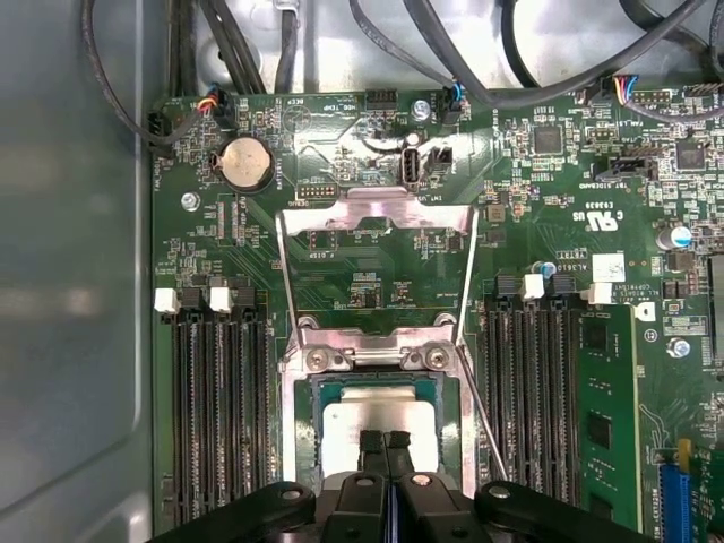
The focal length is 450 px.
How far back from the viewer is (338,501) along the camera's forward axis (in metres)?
0.100

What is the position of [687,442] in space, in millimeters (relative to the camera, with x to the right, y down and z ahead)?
(123, 62, 166)

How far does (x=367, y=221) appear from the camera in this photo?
0.181 m

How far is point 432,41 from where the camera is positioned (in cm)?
14.0

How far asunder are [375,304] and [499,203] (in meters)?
0.065

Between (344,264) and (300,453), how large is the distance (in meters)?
0.076

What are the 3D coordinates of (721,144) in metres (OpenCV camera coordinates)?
(0.148, -0.054, 0.182)

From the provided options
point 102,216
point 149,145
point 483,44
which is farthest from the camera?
point 483,44

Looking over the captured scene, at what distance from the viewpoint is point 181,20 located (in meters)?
0.199

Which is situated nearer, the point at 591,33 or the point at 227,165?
the point at 227,165

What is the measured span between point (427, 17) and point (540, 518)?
13.6cm

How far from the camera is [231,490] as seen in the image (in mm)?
175

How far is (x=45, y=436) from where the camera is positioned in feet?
0.404

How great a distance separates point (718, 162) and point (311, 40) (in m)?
0.179

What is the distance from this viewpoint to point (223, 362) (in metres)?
0.177

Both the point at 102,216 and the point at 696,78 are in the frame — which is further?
the point at 696,78

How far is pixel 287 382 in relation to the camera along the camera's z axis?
0.580ft

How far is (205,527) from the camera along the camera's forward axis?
91 millimetres

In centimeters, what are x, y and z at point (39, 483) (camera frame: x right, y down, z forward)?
(-8.7, 5.6, 12.0)

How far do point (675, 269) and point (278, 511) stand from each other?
171mm

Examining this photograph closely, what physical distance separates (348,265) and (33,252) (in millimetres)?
103

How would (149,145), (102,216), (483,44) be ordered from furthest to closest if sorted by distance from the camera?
(483,44) → (149,145) → (102,216)
